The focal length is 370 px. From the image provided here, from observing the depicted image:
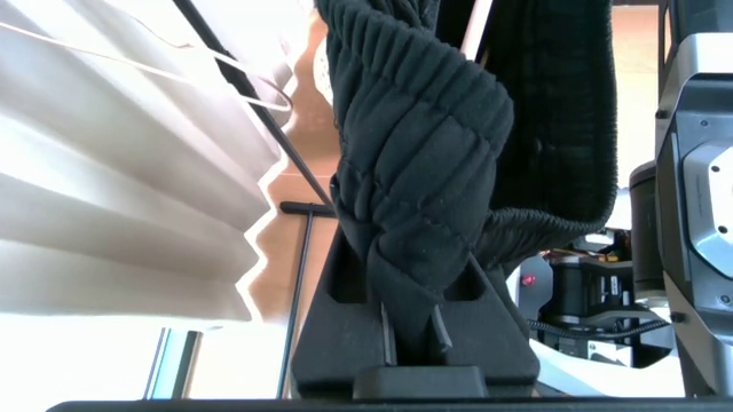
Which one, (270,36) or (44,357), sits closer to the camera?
(44,357)

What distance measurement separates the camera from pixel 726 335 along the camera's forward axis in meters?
0.308

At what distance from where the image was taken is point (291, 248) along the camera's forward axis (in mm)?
1354

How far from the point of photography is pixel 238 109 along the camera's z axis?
1007mm

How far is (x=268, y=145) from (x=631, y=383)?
115.6 centimetres

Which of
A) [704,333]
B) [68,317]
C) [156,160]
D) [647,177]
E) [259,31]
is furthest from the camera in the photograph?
[259,31]

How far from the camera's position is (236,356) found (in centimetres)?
126.1

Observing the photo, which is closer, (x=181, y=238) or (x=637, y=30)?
(x=181, y=238)

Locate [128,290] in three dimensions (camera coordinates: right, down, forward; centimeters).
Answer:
(-46.0, 16.4, 72.6)

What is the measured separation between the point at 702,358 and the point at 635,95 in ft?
4.455

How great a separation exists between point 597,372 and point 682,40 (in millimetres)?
756

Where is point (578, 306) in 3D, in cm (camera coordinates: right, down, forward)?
(56.1, 25.7, 95.1)

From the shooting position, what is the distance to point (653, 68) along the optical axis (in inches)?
53.71

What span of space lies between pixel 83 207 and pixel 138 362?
30.02 inches

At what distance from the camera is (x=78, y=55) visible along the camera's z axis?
556 millimetres

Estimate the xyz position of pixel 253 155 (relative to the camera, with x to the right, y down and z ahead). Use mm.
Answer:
(-328, -157, 1119)

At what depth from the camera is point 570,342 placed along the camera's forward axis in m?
0.915

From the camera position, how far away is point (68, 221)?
22.97 inches

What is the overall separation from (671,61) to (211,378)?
4.650 feet

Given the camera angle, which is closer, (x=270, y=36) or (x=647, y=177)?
(x=647, y=177)

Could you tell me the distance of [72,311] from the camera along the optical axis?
1.979ft

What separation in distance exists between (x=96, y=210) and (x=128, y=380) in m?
0.759

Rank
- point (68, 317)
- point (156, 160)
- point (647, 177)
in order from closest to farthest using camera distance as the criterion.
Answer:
1. point (647, 177)
2. point (68, 317)
3. point (156, 160)
